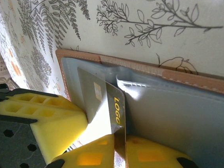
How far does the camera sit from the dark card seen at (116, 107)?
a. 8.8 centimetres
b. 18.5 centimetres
a

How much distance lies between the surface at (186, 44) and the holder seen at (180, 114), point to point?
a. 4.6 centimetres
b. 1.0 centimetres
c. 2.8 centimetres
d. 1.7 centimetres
c

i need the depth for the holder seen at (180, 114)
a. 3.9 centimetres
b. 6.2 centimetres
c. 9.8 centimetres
b

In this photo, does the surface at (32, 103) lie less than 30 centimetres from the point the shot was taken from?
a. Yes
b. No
a

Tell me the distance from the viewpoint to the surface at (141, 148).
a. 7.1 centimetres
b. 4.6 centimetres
a

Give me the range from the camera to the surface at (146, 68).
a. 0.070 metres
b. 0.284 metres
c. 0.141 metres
a

